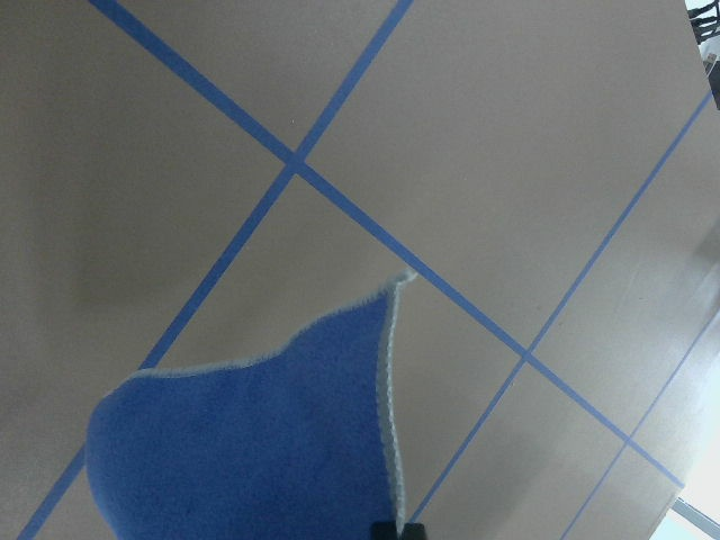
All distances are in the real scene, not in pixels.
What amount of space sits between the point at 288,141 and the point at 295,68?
5.0 centimetres

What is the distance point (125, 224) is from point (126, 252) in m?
0.02

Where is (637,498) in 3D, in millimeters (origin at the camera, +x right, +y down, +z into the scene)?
(532, 435, 1003)

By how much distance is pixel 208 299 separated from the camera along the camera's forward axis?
1.268 feet

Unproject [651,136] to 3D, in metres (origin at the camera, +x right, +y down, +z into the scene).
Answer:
(0.342, -0.160, 0.612)

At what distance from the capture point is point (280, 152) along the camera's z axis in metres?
0.38

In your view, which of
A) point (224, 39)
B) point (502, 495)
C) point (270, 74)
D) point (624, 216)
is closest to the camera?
point (224, 39)

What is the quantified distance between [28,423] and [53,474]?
0.05 metres

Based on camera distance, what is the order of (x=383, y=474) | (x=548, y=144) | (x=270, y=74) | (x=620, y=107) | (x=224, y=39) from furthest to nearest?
(x=620, y=107) > (x=548, y=144) > (x=270, y=74) > (x=224, y=39) > (x=383, y=474)

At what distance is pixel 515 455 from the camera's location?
70.1 centimetres

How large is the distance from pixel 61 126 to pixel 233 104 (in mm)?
103

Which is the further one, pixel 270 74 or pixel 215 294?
pixel 215 294

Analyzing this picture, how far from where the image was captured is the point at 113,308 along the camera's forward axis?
35.2cm

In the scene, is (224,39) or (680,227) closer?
(224,39)

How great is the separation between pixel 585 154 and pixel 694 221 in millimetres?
298

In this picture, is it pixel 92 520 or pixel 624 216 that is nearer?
pixel 92 520

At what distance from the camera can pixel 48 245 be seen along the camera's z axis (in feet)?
1.04

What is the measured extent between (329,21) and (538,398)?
0.53m

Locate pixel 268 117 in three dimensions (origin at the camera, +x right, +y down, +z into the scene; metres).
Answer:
(-0.064, -0.108, 0.362)

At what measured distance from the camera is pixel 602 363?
739mm

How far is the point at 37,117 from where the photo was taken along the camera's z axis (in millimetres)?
292

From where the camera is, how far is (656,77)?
578 millimetres

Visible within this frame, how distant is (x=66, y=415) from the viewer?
14.18 inches
